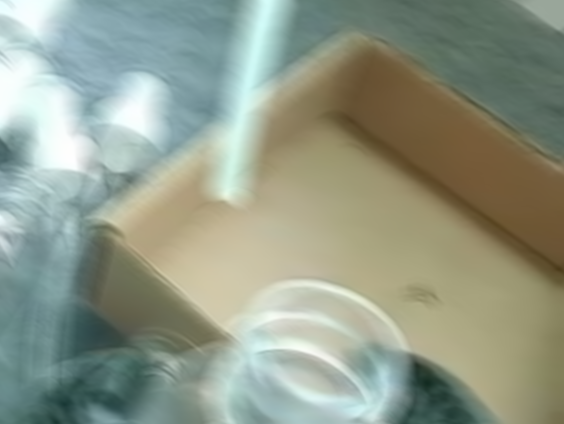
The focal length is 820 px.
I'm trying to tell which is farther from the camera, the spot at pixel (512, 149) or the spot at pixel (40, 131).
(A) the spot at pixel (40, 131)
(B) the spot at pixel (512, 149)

B

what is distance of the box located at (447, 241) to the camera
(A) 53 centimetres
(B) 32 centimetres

B

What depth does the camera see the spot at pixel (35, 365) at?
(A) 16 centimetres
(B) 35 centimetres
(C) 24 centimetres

C

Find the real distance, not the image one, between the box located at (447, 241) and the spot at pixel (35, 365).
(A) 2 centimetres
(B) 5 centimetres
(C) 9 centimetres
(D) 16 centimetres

D

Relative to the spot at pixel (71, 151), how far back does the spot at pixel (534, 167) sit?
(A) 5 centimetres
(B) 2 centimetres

A

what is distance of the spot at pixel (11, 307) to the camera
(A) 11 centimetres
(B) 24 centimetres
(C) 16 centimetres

B

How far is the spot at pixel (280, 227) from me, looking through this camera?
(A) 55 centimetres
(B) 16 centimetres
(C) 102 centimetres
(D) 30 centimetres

D

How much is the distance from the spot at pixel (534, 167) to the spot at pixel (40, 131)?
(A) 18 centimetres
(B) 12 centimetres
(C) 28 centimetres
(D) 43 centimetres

A

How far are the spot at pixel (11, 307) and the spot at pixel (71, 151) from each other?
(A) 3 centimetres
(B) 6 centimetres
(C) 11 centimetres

B

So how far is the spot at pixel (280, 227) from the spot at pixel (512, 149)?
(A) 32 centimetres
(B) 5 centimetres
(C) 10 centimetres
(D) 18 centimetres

C

